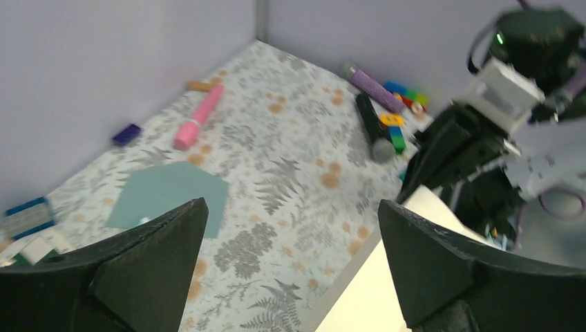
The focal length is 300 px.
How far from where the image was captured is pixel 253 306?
51.6cm

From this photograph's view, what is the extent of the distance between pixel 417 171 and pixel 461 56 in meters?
0.582

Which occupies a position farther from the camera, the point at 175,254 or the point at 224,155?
the point at 224,155

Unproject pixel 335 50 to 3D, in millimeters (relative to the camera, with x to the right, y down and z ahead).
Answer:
(127, -366, 915)

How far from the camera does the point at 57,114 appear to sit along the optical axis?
1.797ft

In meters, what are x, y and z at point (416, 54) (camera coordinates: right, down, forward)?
(0.331, -0.310, 0.801)

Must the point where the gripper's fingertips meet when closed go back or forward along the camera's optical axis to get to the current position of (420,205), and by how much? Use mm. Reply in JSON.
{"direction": "forward", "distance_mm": 163}

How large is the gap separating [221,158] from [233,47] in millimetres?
421

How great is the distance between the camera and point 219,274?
1.778 ft

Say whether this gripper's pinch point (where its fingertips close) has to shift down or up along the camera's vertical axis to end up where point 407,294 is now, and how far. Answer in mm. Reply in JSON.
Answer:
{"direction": "down", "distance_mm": 29}

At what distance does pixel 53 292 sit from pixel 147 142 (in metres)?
0.721

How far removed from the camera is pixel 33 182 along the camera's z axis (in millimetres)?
572

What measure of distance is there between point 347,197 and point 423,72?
0.439 meters

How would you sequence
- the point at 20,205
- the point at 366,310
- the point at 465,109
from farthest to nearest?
the point at 20,205, the point at 465,109, the point at 366,310

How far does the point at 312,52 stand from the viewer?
960 millimetres

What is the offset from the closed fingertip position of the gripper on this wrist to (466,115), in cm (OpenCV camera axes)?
(16.6, -7.0, 13.3)

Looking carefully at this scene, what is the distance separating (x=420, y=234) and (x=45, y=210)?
0.685m

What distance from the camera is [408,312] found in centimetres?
11.3

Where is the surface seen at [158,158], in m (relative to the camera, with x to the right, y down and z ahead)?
(-0.312, -0.026, 0.681)

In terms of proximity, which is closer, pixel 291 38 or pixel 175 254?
pixel 175 254

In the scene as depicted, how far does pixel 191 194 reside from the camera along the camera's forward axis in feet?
2.088

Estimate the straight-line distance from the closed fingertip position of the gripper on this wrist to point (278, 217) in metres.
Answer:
0.480

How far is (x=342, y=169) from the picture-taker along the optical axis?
2.341ft

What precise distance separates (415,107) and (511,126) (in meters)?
0.612

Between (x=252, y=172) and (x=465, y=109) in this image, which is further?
(x=252, y=172)

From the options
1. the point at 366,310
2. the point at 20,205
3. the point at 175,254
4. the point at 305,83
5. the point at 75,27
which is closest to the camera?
the point at 175,254

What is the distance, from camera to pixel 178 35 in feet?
2.336
